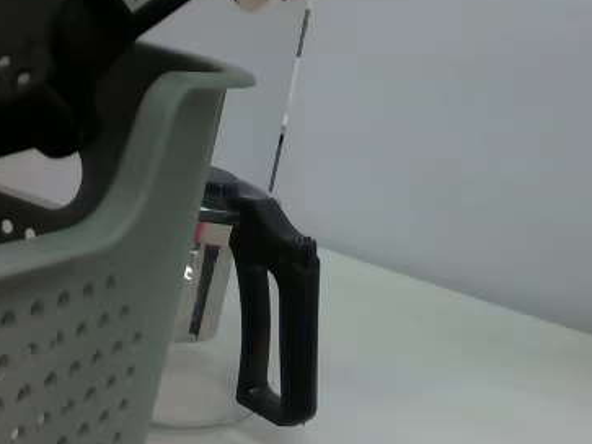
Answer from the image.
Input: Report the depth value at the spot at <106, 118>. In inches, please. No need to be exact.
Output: 13 in
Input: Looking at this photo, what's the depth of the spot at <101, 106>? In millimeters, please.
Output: 334 mm
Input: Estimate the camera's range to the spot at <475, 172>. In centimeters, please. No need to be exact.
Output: 85 cm
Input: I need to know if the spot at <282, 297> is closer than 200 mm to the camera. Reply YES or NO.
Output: NO
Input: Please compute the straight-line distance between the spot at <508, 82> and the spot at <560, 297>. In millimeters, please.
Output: 189 mm
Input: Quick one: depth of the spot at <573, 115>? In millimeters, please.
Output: 813 mm
